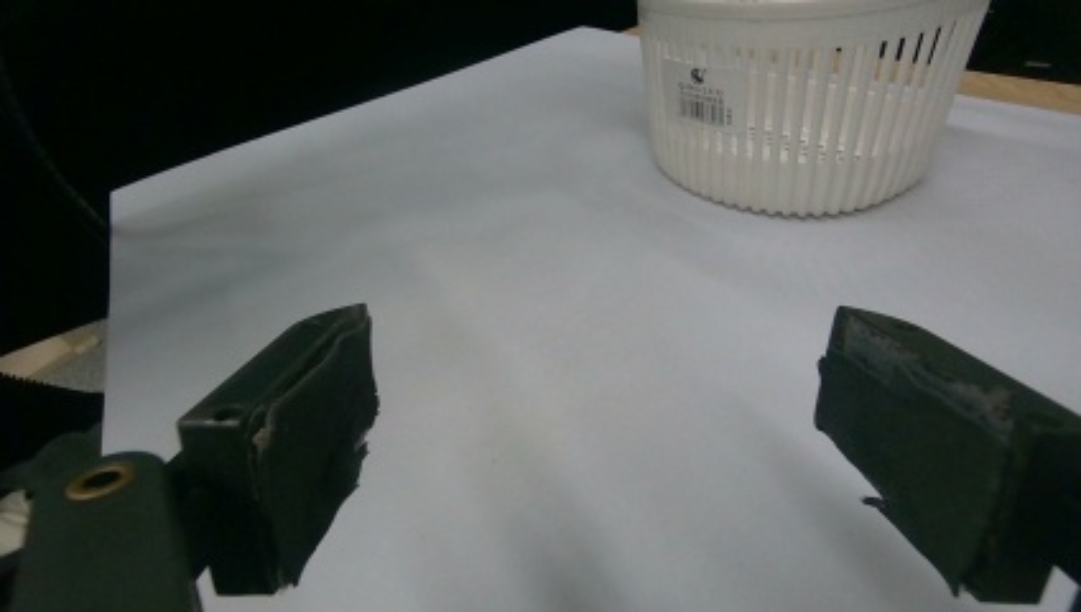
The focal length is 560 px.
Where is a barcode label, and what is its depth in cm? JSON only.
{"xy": [704, 90], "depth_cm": 25.9}
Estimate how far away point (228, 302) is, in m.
0.306
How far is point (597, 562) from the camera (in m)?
0.161
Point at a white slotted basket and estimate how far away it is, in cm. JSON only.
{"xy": [801, 87], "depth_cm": 23.3}
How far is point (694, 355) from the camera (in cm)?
21.7
